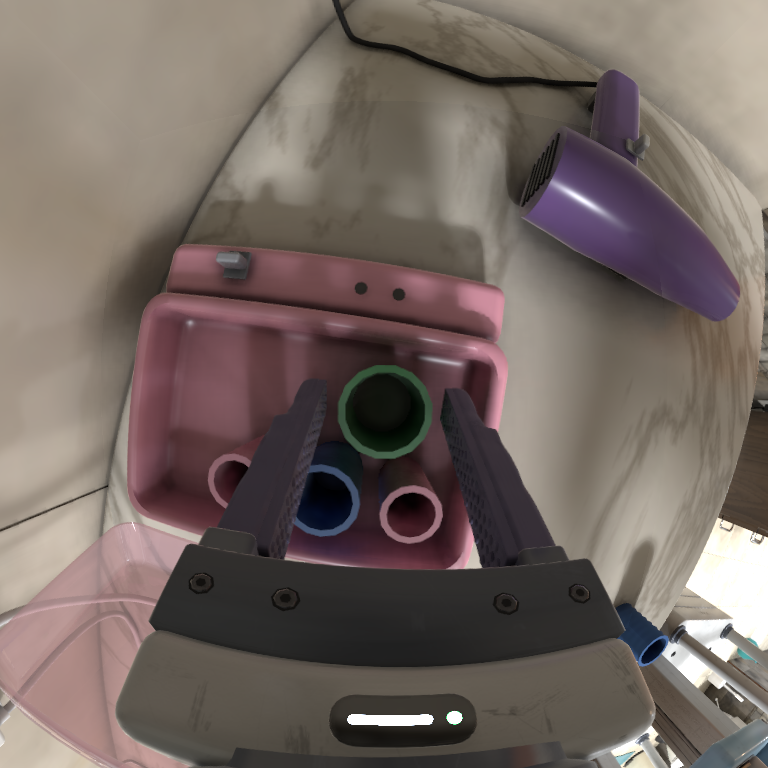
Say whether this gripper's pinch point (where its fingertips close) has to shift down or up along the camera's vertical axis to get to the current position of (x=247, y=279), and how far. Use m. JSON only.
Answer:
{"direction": "up", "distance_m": 0.064}

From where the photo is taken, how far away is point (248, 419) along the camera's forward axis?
208mm

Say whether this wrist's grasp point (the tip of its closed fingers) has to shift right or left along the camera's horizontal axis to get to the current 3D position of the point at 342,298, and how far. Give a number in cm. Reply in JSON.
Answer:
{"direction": "left", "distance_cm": 2.2}

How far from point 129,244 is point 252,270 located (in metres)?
0.091

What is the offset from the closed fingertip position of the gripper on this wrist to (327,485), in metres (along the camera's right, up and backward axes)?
(-0.034, -0.054, -0.042)

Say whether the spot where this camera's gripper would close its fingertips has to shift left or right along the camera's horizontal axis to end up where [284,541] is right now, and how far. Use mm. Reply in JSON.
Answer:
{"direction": "left", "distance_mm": 26}

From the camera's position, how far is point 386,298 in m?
0.184

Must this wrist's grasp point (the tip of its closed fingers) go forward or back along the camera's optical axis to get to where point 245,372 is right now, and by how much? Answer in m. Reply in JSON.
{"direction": "forward", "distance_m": 0.039}

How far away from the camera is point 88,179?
0.119m

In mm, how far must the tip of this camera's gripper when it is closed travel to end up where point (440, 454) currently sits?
65

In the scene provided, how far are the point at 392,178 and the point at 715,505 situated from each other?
0.427 metres

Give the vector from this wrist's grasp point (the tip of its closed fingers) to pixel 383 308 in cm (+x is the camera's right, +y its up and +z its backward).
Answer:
(-0.1, 4.6, -1.6)

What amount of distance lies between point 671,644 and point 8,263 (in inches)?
45.85

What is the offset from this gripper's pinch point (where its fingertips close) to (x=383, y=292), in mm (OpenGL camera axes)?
(-1, 55, -16)

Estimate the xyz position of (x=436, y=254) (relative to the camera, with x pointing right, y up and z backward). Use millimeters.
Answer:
(35, 87, -230)

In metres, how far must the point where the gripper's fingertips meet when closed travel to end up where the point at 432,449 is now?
0.061

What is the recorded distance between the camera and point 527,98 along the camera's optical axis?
9.05 inches

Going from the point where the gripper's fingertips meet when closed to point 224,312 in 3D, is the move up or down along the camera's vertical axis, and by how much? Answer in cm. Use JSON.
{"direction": "up", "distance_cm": 4.4}

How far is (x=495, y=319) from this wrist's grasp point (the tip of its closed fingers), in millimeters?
76

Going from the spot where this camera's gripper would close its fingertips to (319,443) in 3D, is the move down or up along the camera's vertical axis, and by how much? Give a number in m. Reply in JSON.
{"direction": "down", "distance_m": 0.028}
